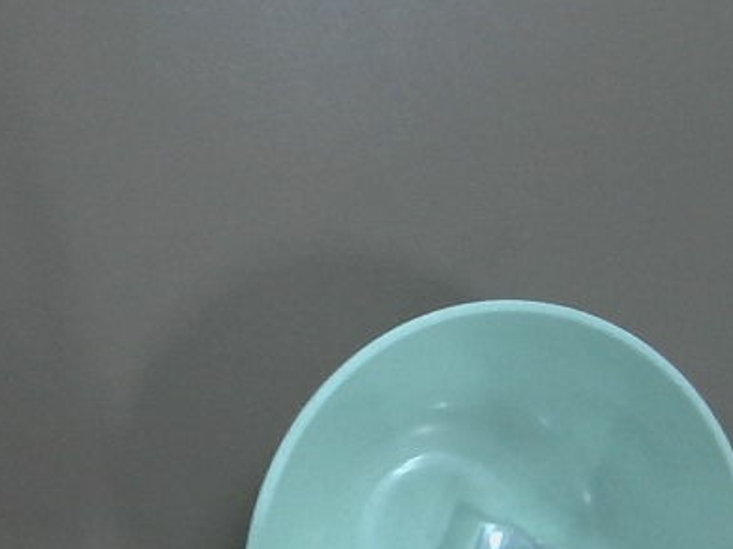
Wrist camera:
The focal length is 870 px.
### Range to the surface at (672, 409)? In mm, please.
241 millimetres

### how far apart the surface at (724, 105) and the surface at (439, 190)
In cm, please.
11 centimetres

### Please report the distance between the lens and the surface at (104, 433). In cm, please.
25 centimetres

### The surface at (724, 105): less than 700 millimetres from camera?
Yes

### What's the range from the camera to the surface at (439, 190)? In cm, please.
29 centimetres

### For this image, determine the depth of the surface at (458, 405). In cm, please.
26 centimetres

